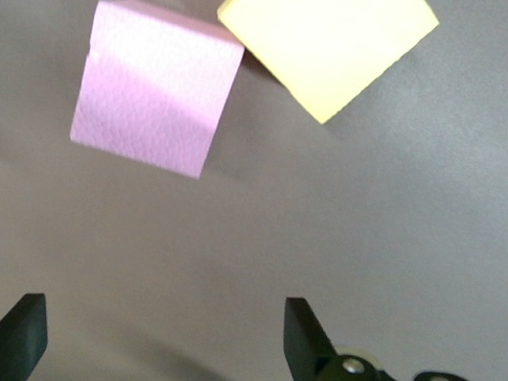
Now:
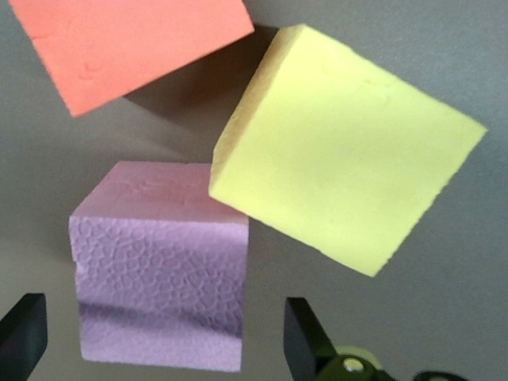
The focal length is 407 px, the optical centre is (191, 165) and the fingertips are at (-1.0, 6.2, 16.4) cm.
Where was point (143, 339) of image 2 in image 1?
[126, 131]
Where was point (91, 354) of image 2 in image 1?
[77, 136]
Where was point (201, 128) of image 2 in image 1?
out of view
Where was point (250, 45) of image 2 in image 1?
out of view
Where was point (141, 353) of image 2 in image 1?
[121, 143]
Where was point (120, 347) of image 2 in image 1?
[104, 133]
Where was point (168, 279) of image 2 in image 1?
[165, 81]
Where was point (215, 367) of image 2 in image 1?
[179, 169]
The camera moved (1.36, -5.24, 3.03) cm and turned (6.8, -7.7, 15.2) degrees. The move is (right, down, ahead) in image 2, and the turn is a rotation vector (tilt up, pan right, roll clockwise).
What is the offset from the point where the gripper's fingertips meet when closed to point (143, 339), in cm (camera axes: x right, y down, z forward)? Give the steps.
Same point in image 1: (126, 131)
Lens distortion: small
Without the rotation = (126, 131) rotated by (-6.8, 7.7, -15.2) degrees = (181, 190)
Parallax in y = 190 - 339 = -149 px
Pixels from centre = 190 - 165 = 25 px
Depth = (focal length × move down - pixels from centre × move ahead) / parallax = (407 × (-5.24) - 25 × 3.03) / (-149) = (-2132.68 - 75.75) / (-149) = -2208.43 / (-149) = 14.8 cm
Right of the camera = (x - centre x) × depth / focal length = (143 - 191) × 14.8 / 407 = -1.7 cm
Down from the camera = (y - centre y) × depth / focal length = (339 - 165) × 14.8 / 407 = 6.3 cm
Offset = (right, down, depth) - fingertips = (-1.7, 6.3, 14.8) - (-1.0, 6.2, 16.4) = (-0.7, 0.1, -1.6) cm
Would the fingertips close on that exact spot? yes
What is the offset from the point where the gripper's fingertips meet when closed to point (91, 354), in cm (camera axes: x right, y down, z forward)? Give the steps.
Same point in image 1: (77, 136)
Lens distortion: small
Without the rotation = (77, 136) rotated by (-6.8, 7.7, -15.2) degrees = (136, 207)
Parallax in y = 207 - 354 = -147 px
Pixels from centre = 207 - 165 = 42 px
Depth = (focal length × move down - pixels from centre × move ahead) / parallax = (407 × (-5.24) - 42 × 3.03) / (-147) = (-2132.68 - 127.26) / (-147) = -2259.94 / (-147) = 15.4 cm
Right of the camera = (x - centre x) × depth / focal length = (91 - 191) × 15.4 / 407 = -3.8 cm
Down from the camera = (y - centre y) × depth / focal length = (354 - 165) × 15.4 / 407 = 7.2 cm
Offset = (right, down, depth) - fingertips = (-3.8, 7.2, 15.4) - (-1.0, 6.2, 16.4) = (-2.8, 1.0, -1.0) cm
Would the fingertips close on that exact spot? maybe
